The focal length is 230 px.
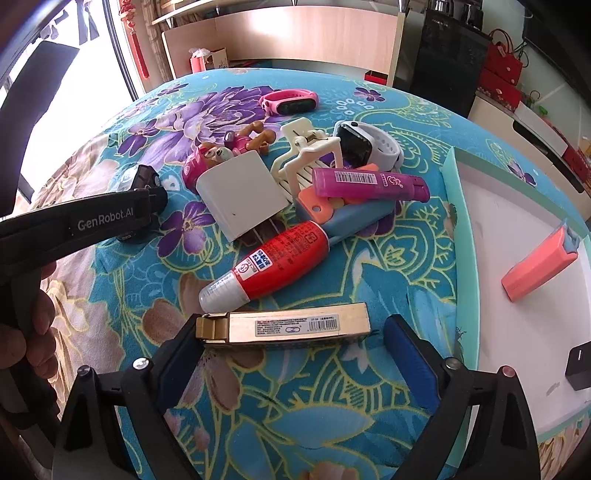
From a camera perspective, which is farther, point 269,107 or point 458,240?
point 269,107

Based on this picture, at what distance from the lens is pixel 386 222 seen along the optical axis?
14.7 cm

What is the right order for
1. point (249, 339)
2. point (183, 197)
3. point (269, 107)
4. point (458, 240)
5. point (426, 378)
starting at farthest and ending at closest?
point (269, 107) → point (183, 197) → point (458, 240) → point (249, 339) → point (426, 378)

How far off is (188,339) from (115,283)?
0.086m

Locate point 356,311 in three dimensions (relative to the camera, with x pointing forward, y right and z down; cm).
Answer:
(9.8, 2.8, 2.6)

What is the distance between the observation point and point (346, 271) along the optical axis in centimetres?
12.8

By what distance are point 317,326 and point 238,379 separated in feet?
0.162

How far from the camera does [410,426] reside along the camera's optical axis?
80 mm

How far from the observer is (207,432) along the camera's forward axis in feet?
0.269

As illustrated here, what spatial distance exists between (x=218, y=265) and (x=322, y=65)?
162.3cm

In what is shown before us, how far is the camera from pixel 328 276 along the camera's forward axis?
126 mm

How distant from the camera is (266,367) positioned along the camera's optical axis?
0.333ft

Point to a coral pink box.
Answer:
(537, 271)

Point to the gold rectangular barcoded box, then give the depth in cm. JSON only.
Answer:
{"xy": [292, 327], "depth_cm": 9.5}

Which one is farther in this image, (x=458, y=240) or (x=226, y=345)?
(x=458, y=240)

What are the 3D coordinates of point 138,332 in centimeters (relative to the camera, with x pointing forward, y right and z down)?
(10.6, -9.3, 4.7)

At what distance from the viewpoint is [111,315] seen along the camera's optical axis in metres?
0.110

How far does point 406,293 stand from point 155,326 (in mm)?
147

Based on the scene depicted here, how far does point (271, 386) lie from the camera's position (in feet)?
0.316
